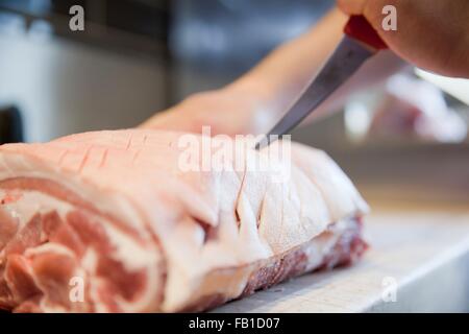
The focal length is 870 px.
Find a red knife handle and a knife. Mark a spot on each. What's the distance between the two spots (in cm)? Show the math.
Red knife handle: pixel (364, 32), depth ≈ 60.6 cm
Knife: pixel (330, 74), depth ≈ 61.4 cm
Offset across the image ≈ 3.6 cm
Depth offset = 61.4 − 60.6 = 0.8 cm
Straight-line distance = √(offset across the image² + depth offset²) = √(3.6² + 0.8²) = 3.7 cm
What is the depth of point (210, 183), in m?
0.495
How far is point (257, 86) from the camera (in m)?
0.820
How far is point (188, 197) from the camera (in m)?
0.476
